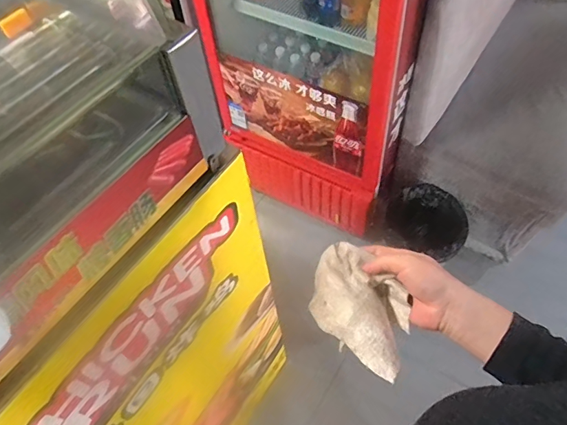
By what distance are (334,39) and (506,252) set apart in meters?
0.955

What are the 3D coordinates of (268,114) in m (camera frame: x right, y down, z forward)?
(-0.050, -0.319, 1.501)

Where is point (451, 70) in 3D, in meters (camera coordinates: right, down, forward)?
(0.498, -0.422, 1.358)

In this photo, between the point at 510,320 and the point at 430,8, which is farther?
the point at 430,8

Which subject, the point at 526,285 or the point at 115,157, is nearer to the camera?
the point at 115,157

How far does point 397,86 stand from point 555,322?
1.029 metres

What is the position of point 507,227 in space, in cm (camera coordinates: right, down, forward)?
(72.9, 5.0, 148.3)

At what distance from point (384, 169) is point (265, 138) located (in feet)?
1.386

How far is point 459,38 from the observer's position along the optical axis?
129.9 cm

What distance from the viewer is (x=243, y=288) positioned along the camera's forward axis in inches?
39.72

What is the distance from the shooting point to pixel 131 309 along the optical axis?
25.45 inches

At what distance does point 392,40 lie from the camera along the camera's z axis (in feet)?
3.721

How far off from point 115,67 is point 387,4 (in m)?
0.731

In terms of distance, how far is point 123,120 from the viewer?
0.581 m

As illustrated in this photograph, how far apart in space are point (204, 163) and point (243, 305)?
0.454 m

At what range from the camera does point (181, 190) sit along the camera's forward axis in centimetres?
64.5

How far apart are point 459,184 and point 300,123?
1.762 ft

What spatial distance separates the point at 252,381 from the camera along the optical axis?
4.025 feet

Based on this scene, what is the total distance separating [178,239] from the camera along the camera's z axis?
67.5 centimetres

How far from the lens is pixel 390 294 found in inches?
21.38

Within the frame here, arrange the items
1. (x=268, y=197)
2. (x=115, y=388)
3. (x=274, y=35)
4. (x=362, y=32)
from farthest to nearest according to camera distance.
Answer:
(x=268, y=197), (x=274, y=35), (x=362, y=32), (x=115, y=388)

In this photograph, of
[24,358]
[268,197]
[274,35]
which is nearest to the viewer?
[24,358]

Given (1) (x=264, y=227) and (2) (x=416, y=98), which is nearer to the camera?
(2) (x=416, y=98)
